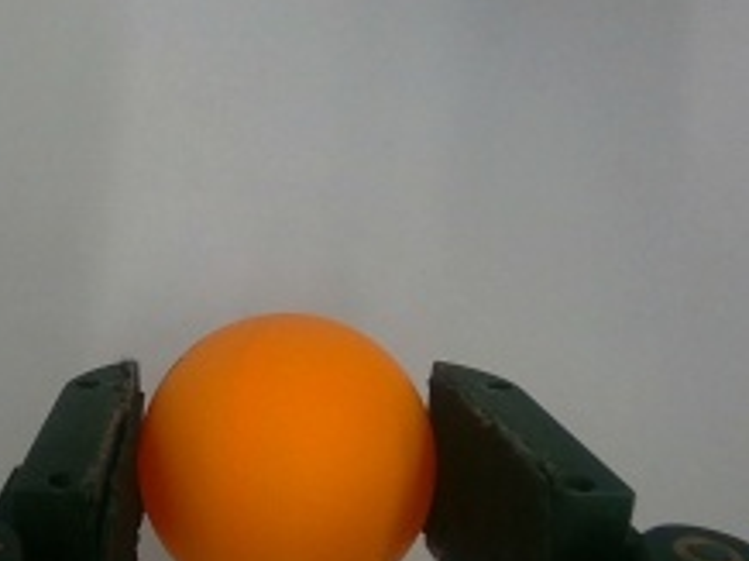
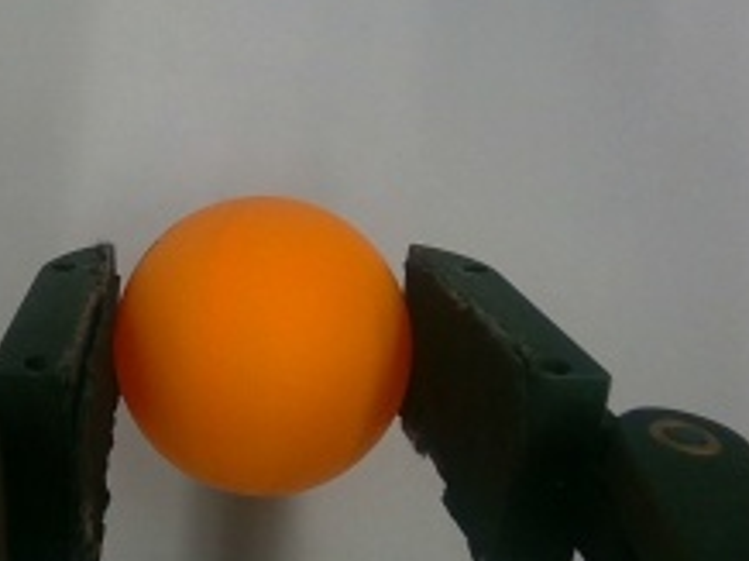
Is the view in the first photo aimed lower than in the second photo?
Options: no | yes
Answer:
no
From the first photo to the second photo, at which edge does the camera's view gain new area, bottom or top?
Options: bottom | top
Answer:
bottom
